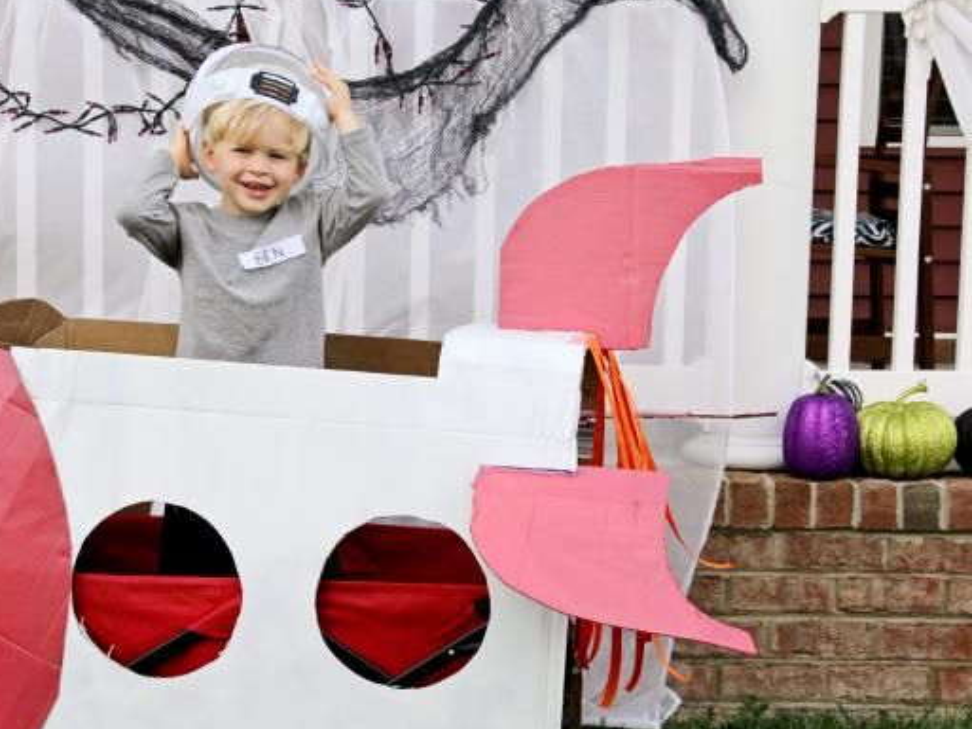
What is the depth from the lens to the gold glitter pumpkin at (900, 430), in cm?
323.0
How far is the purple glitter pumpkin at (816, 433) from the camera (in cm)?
317.6
